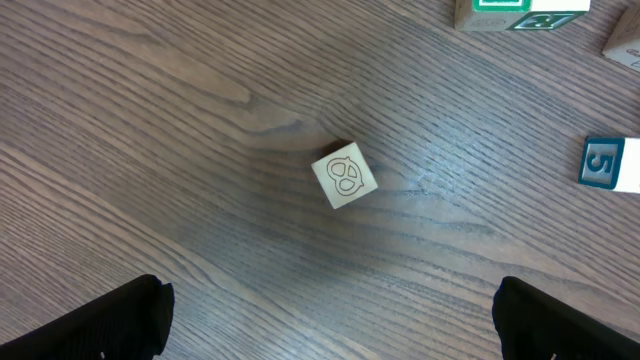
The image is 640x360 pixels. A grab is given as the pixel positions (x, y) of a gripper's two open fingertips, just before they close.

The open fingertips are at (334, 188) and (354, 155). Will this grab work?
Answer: No

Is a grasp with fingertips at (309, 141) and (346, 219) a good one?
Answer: Yes

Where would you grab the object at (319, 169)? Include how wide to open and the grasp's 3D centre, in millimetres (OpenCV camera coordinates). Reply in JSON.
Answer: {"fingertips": [[310, 190], [380, 154]], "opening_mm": 51, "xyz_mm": [16, -5, 213]}

